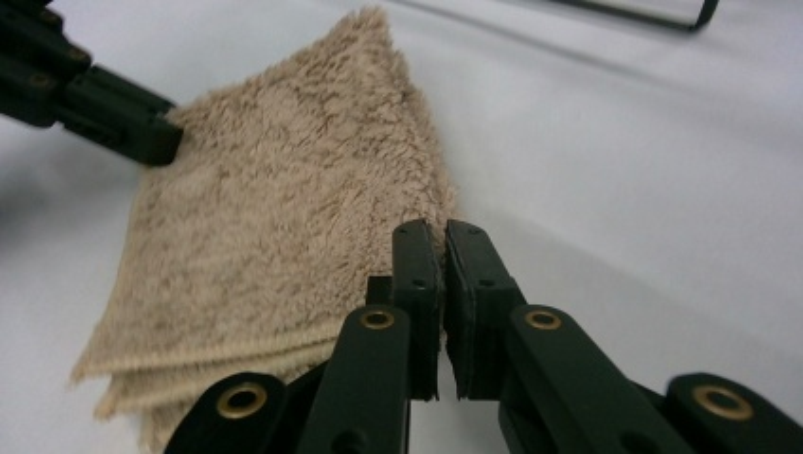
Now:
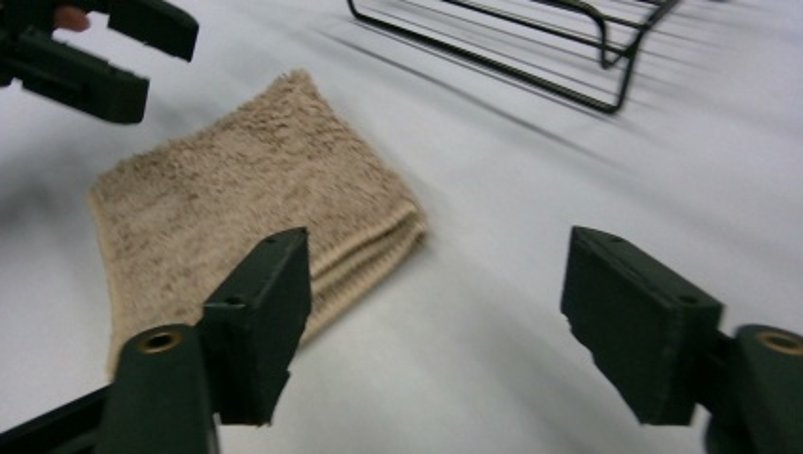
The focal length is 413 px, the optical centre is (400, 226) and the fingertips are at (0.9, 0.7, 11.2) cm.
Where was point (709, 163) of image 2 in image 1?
out of view
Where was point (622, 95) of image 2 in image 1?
[709, 6]
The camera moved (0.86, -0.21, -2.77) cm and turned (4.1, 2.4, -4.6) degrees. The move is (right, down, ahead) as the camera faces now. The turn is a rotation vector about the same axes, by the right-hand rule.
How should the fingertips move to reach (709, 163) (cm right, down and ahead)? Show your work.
In image 1: out of view, so can't triangulate
Depth: about 16.5 cm
Right of the camera: about 12.5 cm
Down from the camera: about -2.5 cm
From the fingertips = (right, down, depth) - fingertips = (12.5, -2.5, 16.5) - (0.9, 0.7, 11.2) = (11.6, -3.2, 5.3) cm
If I closed now, would that point be between the fingertips? no
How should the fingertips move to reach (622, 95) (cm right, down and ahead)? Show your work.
In image 1: (709, 6)
Lens distortion: small
Corrected for the turn = (709, 6) rotated by (-4.1, -2.4, 4.6) degrees = (688, 71)
Disparity in x = 688 - 622 = 66 px
Pixels from centre = 688 - 400 = 288 px
Depth = (focal length * move right - pixels from centre * move ahead) / disparity = (413 * 0.86 - 288 * (-2.77)) / 66 = (355.18 - (-797.76)) / 66 = 1152.94 / 66 = 17.5 cm
Right of the camera = (x - centre x) * depth / focal length = (622 - 400) * 17.5 / 413 = 9.4 cm
Down from the camera = (y - centre y) * depth / focal length = (95 - 226) * 17.5 / 413 = -5.6 cm
From the fingertips = (right, down, depth) - fingertips = (9.4, -5.6, 17.5) - (0.9, 0.7, 11.2) = (8.5, -6.3, 6.3) cm
If I closed now, would that point be between the fingertips? no
